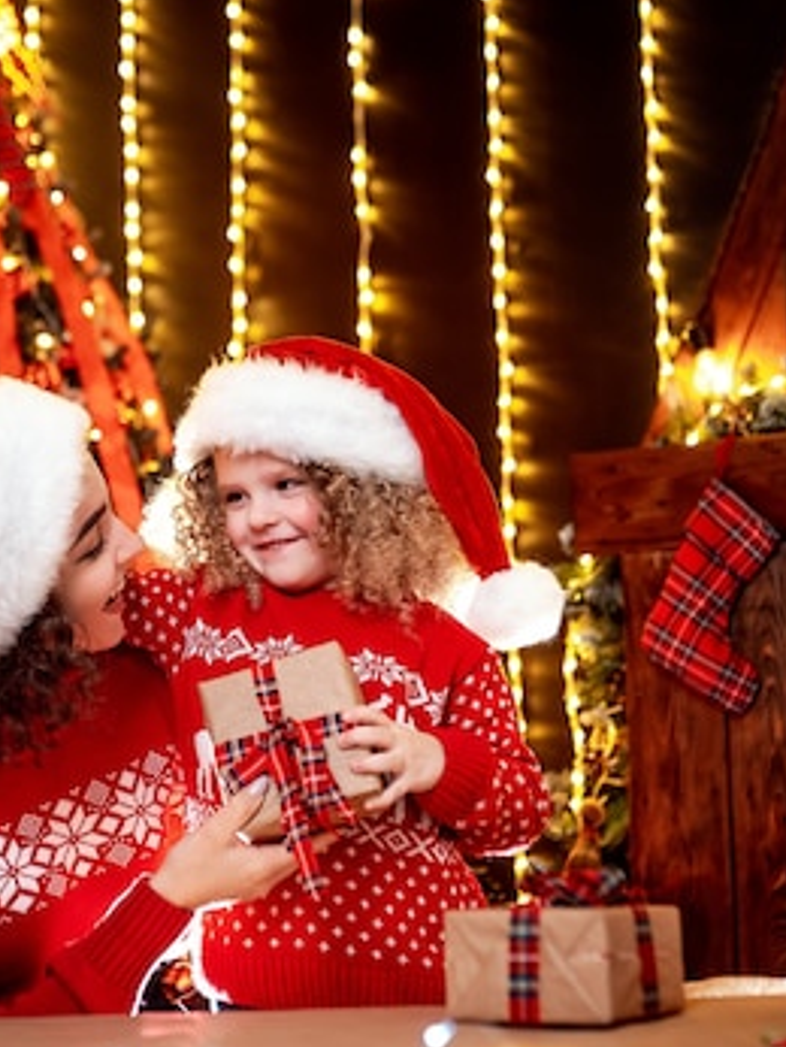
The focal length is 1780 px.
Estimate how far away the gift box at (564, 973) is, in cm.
132.2
